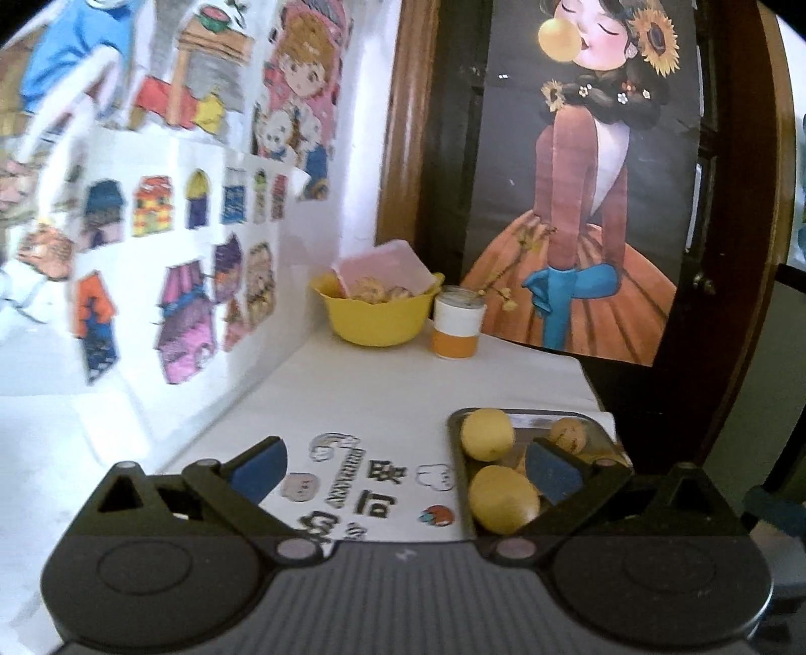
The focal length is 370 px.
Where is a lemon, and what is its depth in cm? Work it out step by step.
Position in the image: (488, 433)
Edges: (461, 435), (514, 435)
Apparent size = 514 - 461 = 53 px
Real size ≈ 5.5 cm
Distance from the camera = focal length · real size / apparent size = 370 · 5.5 / 53 = 38.4 cm
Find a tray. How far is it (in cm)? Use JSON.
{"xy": [533, 423], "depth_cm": 44.4}
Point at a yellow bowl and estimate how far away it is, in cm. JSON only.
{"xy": [387, 324], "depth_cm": 56.6}
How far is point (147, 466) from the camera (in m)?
0.270
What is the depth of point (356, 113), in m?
0.610
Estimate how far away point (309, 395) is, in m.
0.461
